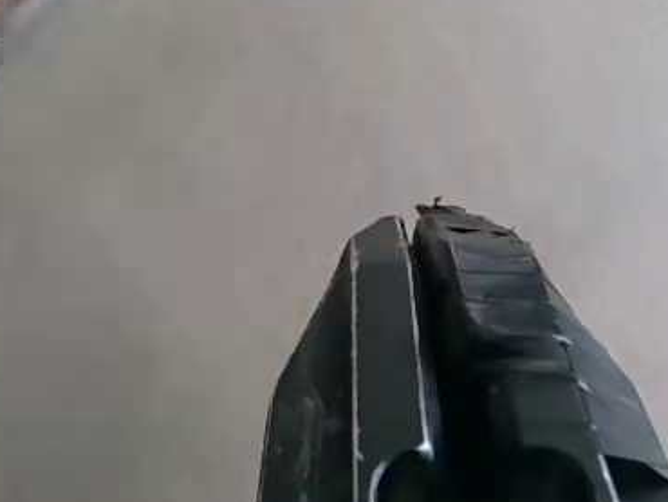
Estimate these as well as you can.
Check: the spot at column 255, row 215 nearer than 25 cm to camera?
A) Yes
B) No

A) Yes

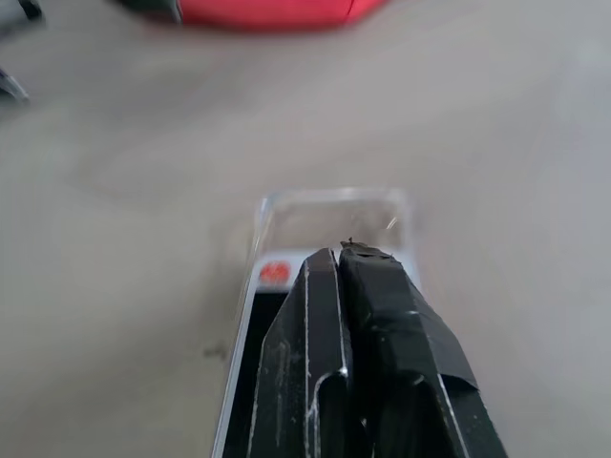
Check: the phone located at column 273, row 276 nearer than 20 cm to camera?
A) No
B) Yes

B) Yes

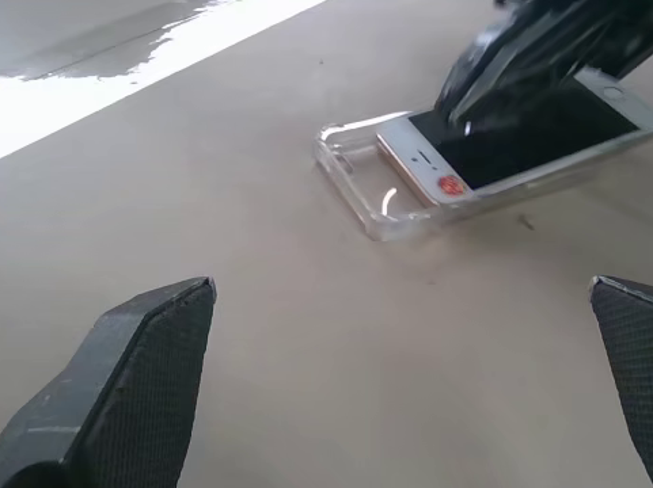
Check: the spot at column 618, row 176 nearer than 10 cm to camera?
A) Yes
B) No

B) No

